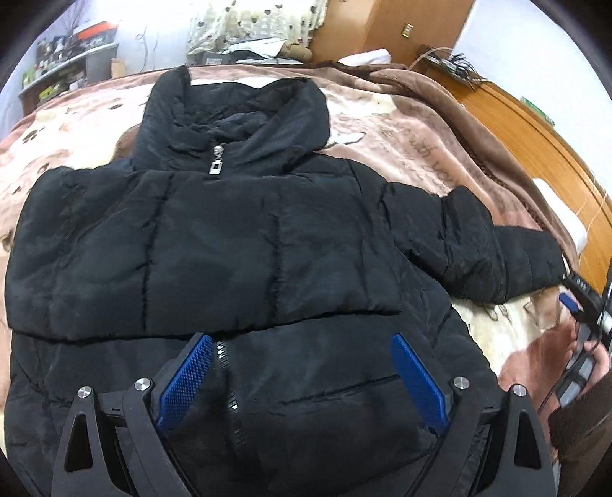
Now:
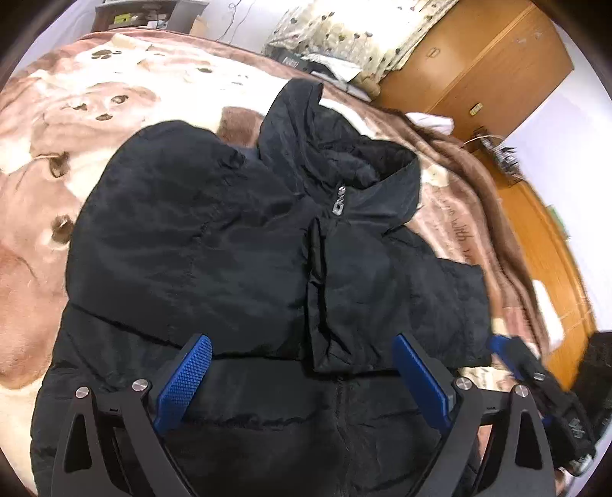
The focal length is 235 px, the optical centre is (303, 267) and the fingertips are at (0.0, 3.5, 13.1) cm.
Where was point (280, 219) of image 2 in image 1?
[118, 203]
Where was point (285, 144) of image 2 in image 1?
[147, 136]
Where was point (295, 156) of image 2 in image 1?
[157, 142]
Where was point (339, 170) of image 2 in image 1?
[221, 133]
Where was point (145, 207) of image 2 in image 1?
[29, 245]
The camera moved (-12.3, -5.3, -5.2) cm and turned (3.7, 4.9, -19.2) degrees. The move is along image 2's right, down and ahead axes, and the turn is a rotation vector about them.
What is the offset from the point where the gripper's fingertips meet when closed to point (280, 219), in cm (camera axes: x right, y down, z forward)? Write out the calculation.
In image 1: (118, 203)
Lens distortion: too large to triangulate
Depth by eye ≈ 18.3 cm
Right of the camera = (x − centre x) × depth / focal length = (280 − 303) × 18.3 / 235 = -1.8 cm
Down from the camera = (y − centre y) × depth / focal length = (219 − 267) × 18.3 / 235 = -3.7 cm
Offset = (right, down, depth) − fingertips = (-1.8, -3.7, 18.3) − (0.0, 3.5, 13.1) = (-1.8, -7.2, 5.2) cm
Between the fingers? no
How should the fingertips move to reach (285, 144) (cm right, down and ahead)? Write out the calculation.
In image 1: (147, 136)
Lens distortion: too large to triangulate
Depth by eye ≈ 26.0 cm
Right of the camera ≈ -2.2 cm
Down from the camera ≈ -15.0 cm
Offset = (right, down, depth) − fingertips = (-2.2, -15.0, 26.0) − (0.0, 3.5, 13.1) = (-2.2, -18.5, 12.9) cm
Between the fingers? no
